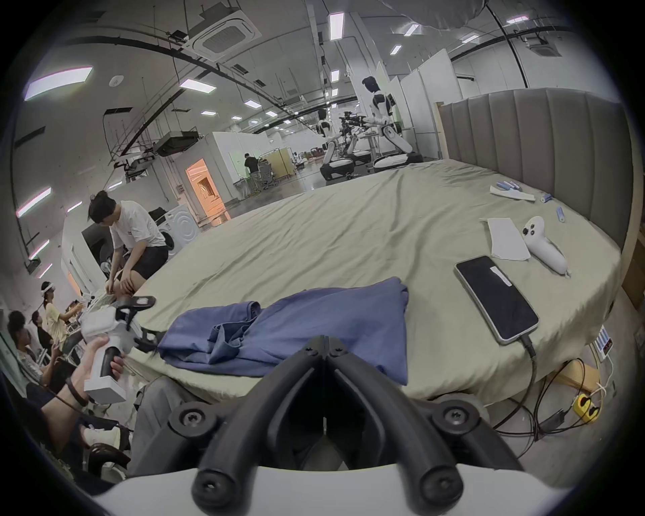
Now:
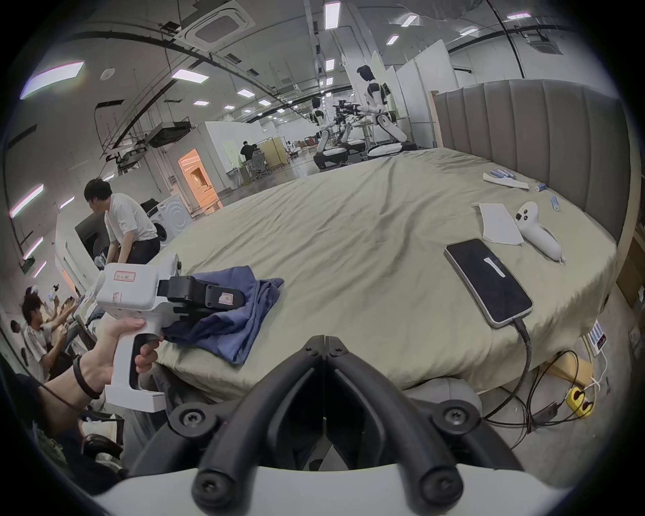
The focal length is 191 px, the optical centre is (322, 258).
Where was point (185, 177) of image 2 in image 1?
[192, 187]
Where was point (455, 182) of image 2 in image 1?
[463, 196]
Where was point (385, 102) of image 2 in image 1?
[390, 113]
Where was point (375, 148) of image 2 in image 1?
[381, 160]
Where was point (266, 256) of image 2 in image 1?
[277, 273]
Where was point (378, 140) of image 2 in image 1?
[384, 151]
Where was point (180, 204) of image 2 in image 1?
[188, 213]
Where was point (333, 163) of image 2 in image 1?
[340, 174]
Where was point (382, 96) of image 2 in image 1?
[387, 107]
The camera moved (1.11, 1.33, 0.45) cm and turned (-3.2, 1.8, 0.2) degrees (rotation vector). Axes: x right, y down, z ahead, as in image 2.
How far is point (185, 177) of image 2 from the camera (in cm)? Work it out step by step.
Match in image 1: (192, 187)
Lens distortion: too large to triangulate
Depth by eye ≈ 584.6 cm
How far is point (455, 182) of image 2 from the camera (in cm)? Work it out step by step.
Match in image 1: (463, 196)
Lens distortion: too large to triangulate
Depth by eye ≈ 44.7 cm
